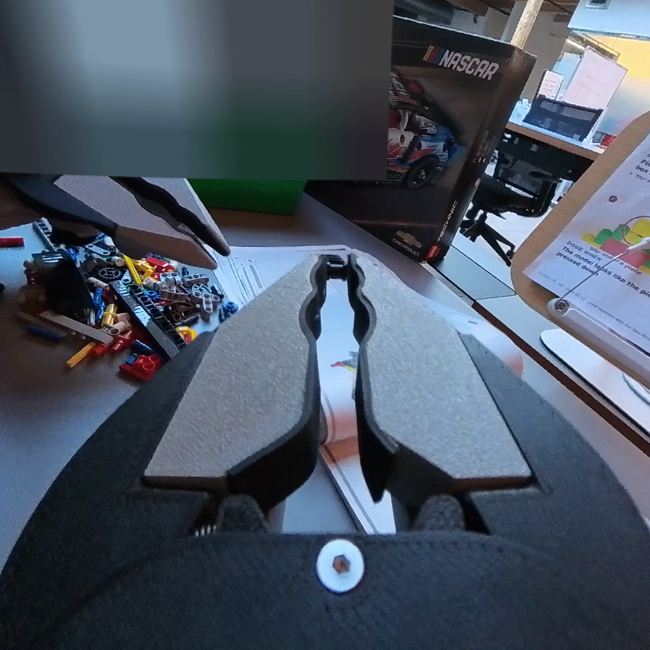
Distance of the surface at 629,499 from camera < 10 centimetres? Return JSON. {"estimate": true}
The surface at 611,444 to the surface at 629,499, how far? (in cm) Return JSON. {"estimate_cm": 33.6}
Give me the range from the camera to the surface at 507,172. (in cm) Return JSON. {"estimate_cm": 234.0}
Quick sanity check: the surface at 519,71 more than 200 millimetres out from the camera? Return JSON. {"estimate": true}
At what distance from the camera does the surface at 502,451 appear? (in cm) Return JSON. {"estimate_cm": 7.0}
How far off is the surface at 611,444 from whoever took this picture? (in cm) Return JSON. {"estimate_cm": 32.9}
